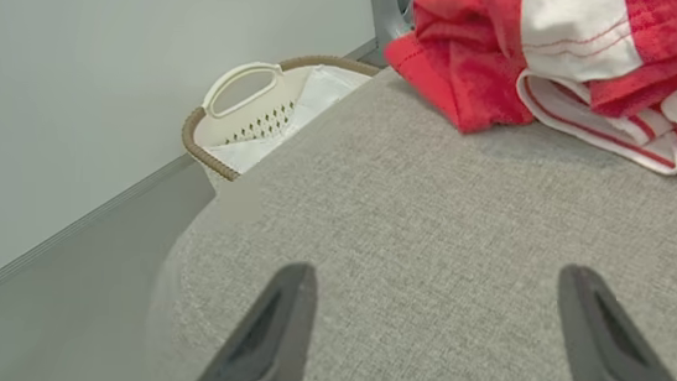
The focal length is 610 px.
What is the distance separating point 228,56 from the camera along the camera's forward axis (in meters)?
0.764

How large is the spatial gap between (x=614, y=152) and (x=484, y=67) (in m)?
0.066

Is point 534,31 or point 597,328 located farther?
point 534,31

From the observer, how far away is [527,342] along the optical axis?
7.23 inches

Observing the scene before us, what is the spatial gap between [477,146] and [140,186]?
0.554 meters

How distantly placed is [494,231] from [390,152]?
65 millimetres

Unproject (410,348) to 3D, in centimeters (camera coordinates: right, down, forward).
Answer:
(2.3, 5.2, 19.2)

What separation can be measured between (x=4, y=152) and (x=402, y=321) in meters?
0.535

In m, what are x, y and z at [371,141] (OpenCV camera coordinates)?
(0.015, -0.021, 0.270)

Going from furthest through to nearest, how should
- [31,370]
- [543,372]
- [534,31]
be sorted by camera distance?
[31,370] > [534,31] > [543,372]

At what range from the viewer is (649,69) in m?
0.202

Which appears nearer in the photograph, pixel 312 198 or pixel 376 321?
pixel 376 321

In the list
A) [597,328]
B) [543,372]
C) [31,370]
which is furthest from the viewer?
[31,370]

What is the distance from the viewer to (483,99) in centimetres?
25.7

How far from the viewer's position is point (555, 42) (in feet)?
0.686

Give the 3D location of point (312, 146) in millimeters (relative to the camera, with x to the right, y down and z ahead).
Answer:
(-11, -19, 277)

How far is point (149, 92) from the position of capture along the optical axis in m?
0.701

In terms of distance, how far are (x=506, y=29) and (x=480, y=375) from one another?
4.89 inches

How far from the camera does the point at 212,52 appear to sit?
74.4cm

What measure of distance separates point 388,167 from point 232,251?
0.237 ft

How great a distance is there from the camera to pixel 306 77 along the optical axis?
0.756 metres

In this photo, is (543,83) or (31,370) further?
(31,370)

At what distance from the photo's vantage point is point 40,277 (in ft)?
2.119
